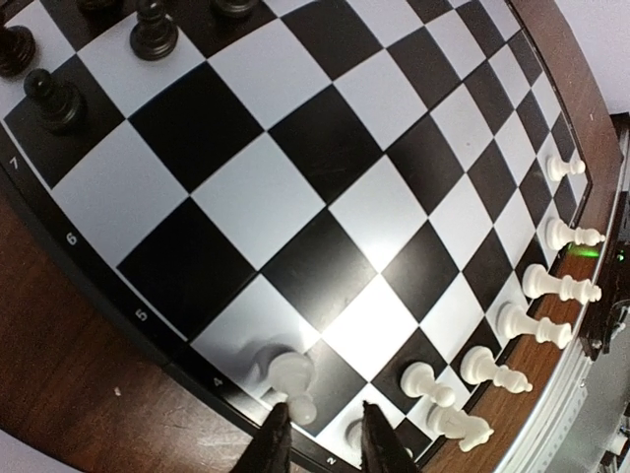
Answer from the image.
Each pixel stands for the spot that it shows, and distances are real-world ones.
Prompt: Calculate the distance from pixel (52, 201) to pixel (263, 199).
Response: Around 6.8 cm.

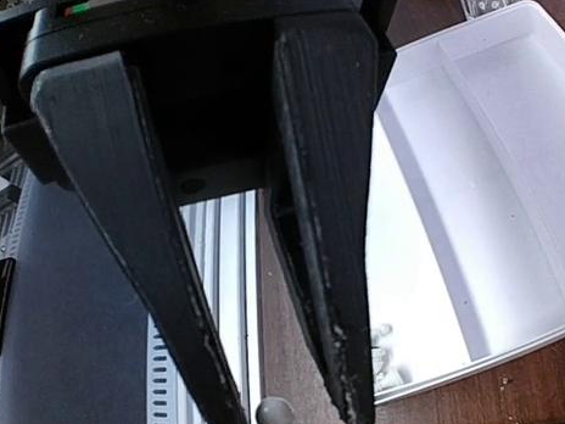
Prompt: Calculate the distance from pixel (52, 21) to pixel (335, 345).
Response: Around 8.3 cm.

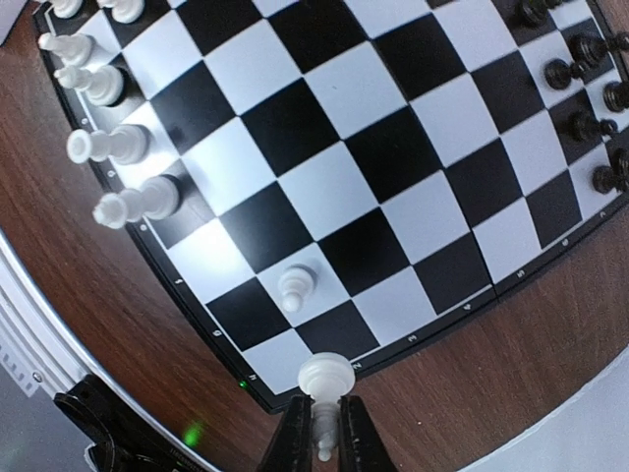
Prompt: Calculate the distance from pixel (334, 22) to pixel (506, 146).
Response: Around 9.3 cm.

